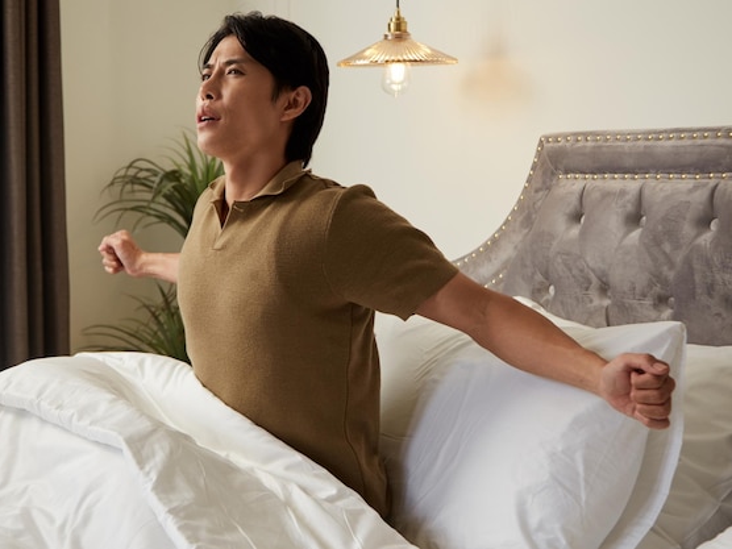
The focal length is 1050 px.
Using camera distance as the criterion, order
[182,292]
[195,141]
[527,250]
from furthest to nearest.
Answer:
1. [195,141]
2. [527,250]
3. [182,292]

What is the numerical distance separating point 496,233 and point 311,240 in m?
1.07

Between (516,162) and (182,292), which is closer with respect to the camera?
(182,292)

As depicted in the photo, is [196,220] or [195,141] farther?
[195,141]

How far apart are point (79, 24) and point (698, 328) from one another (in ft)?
8.51

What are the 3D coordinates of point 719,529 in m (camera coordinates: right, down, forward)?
(0.56, 0.40, 1.66)

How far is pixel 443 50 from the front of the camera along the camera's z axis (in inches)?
117

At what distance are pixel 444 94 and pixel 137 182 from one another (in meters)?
1.39

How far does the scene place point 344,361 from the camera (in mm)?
1687

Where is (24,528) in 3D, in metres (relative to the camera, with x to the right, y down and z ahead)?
(-0.50, 0.37, 1.52)

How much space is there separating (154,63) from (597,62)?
2.01 meters

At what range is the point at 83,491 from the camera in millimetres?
1521

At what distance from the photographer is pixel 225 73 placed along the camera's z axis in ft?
6.32

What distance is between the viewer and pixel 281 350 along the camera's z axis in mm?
1675

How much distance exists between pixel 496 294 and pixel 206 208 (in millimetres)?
651

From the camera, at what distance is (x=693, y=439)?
1.73 m

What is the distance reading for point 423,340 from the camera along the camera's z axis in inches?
75.3

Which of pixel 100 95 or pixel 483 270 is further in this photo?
pixel 100 95

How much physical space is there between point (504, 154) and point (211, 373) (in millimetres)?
1287

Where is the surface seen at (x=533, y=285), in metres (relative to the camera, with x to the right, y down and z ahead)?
(0.39, 0.02, 2.40)

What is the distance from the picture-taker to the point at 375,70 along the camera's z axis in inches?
129

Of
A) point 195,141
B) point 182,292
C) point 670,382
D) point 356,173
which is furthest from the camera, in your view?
point 195,141

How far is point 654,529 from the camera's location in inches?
63.8
